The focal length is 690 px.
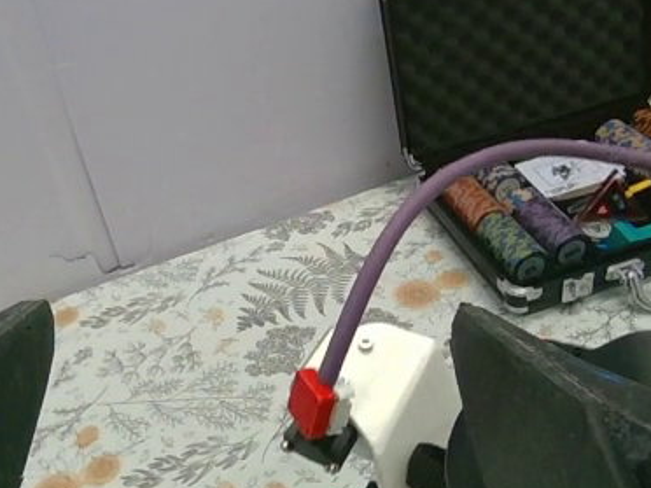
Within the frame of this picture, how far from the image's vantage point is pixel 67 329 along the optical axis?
66.8 centimetres

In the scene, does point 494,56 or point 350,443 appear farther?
point 494,56

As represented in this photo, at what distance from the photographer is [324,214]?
774mm

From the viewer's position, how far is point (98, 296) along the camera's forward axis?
70.3 cm

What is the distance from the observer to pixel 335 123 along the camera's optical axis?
2.484 ft

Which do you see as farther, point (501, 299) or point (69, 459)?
point (501, 299)

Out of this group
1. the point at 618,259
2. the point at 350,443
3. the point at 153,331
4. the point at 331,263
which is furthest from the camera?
the point at 331,263

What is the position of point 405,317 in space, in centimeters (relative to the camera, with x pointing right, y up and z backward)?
(7.1, -6.6, -63.3)

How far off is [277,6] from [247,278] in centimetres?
27.1

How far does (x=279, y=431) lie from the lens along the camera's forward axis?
0.548 meters

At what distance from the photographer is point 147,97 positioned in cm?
65.2

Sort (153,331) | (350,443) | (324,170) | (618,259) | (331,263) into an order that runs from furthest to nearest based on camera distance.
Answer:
1. (324,170)
2. (331,263)
3. (153,331)
4. (618,259)
5. (350,443)

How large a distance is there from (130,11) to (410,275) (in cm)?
36.0

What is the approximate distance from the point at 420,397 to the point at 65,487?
379mm

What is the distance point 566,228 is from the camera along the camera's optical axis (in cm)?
63.8

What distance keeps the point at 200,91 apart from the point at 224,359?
0.263 meters

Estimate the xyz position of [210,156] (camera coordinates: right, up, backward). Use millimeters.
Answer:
(-121, 92, -714)

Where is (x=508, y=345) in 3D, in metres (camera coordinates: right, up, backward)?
(0.031, -0.017, -0.121)

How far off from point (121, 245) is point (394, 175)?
0.328 m

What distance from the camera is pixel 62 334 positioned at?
26.13 inches

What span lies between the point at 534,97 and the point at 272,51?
29.7cm

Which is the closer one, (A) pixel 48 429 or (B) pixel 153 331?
(A) pixel 48 429

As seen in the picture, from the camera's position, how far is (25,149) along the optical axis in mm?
626
